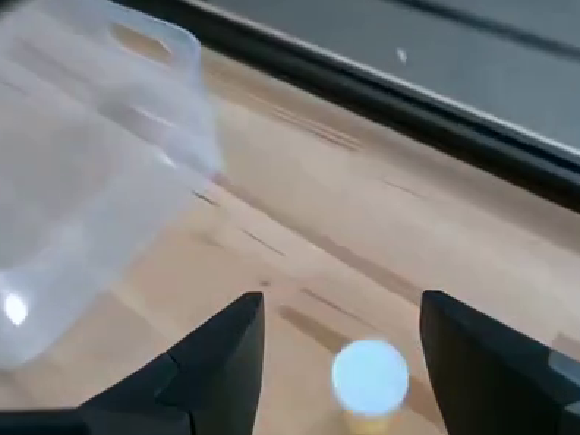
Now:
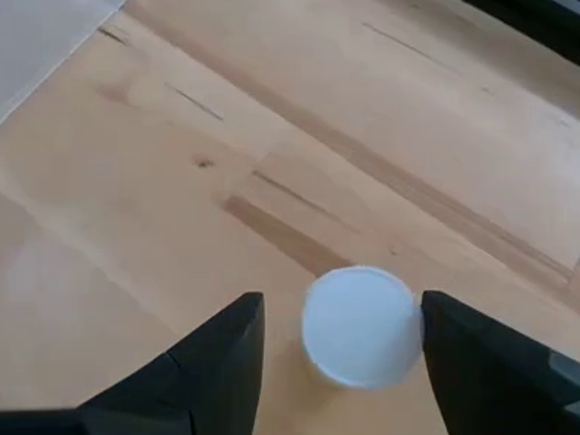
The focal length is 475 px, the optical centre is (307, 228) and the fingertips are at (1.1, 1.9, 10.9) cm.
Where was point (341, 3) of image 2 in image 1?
[363, 166]
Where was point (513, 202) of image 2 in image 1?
[497, 303]
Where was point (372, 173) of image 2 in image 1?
[389, 287]
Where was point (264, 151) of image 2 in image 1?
[309, 274]
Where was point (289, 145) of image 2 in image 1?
[327, 269]
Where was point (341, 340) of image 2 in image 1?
[366, 383]
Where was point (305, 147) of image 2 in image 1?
[338, 270]
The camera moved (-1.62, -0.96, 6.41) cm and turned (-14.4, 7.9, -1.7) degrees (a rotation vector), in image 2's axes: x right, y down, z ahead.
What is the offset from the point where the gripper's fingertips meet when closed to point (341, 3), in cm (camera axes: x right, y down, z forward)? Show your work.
In image 1: (363, 166)
Lens distortion: small
Corrected for the turn = (363, 166) rotated by (14.4, -7.9, 1.7) degrees = (302, 39)
Parallax in x = 302 − 341 = -39 px
Pixels from centre = 302 − 307 = -5 px
Depth = (focal length × move right − pixels from centre × move ahead) / parallax = (475 × (-1.62) − (-5) × 6.41) / (-39) = (-769.5 − (-32.05)) / (-39) = -737.45 / (-39) = 18.9 cm
Right of the camera = (x − centre x) × depth / focal length = (341 − 307) × 18.9 / 475 = 1.4 cm
Down from the camera = (y − centre y) × depth / focal length = (3 − 228) × 18.9 / 475 = -9.0 cm
Offset = (right, down, depth) − fingertips = (1.4, -9.0, 18.9) − (1.1, 1.9, 10.9) = (0.3, -10.9, 8.0) cm
Is that point where the fingertips would close? no
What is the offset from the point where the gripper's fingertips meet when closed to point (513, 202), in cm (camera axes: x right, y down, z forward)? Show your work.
In image 1: (497, 303)
Lens distortion: small
Corrected for the turn = (497, 303) rotated by (14.4, -7.9, 1.7) degrees = (423, 186)
Parallax in x = 423 − 513 = -90 px
Pixels from centre = 423 − 307 = 116 px
Depth = (focal length × move right − pixels from centre × move ahead) / parallax = (475 × (-1.62) − 116 × 6.41) / (-90) = (-769.5 − 743.56) / (-90) = -1513.06 / (-90) = 16.8 cm
Right of the camera = (x − centre x) × depth / focal length = (513 − 307) × 16.8 / 475 = 7.3 cm
Down from the camera = (y − centre y) × depth / focal length = (202 − 228) × 16.8 / 475 = -0.9 cm
Offset = (right, down, depth) − fingertips = (7.3, -0.9, 16.8) − (1.1, 1.9, 10.9) = (6.2, -2.8, 5.9) cm
Is that point where the fingertips would close? no
